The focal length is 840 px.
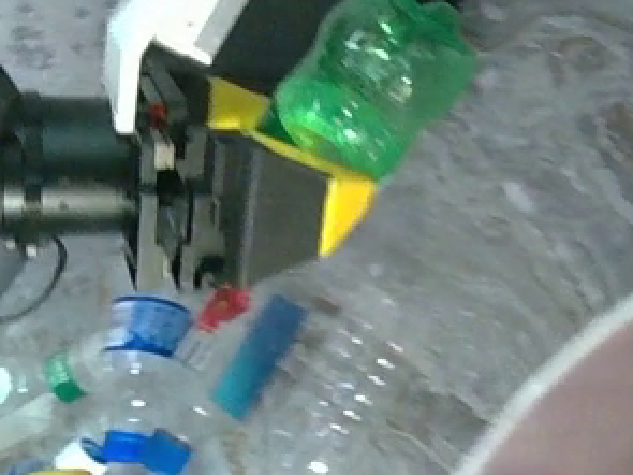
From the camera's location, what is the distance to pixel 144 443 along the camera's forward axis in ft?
1.95

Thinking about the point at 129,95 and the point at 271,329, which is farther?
the point at 271,329

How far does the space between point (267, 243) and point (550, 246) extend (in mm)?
274

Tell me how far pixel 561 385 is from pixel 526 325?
344 millimetres

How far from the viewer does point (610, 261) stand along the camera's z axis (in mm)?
512

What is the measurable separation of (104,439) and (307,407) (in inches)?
6.17

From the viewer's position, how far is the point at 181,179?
321 mm

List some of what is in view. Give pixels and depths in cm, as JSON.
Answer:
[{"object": "green bottle", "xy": [374, 78], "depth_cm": 33.0}]

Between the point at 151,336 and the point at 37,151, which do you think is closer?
the point at 37,151

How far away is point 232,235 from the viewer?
1.068 ft

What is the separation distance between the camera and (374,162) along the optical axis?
1.116 feet

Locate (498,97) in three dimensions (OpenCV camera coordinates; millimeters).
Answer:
(138, -105, 618)

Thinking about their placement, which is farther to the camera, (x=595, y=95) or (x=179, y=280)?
(x=595, y=95)

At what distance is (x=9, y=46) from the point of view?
794 mm

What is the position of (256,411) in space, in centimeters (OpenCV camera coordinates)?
(-4.0, 12.1, 60.4)

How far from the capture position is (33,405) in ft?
2.23

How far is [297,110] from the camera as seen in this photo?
0.33 metres
